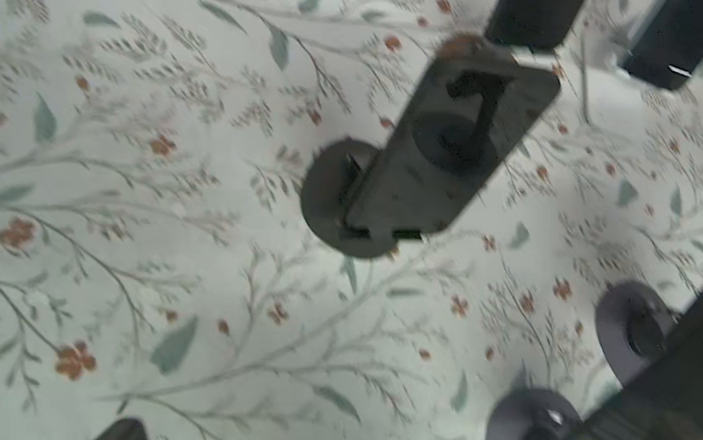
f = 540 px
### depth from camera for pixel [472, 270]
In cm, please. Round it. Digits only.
40

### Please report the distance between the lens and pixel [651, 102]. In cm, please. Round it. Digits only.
52

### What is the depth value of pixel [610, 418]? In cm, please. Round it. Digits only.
28

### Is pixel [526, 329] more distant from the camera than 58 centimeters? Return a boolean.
False

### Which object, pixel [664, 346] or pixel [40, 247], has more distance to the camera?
pixel [40, 247]

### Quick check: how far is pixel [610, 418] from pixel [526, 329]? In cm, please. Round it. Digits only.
12

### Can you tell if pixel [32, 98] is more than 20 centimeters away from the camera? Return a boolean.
True

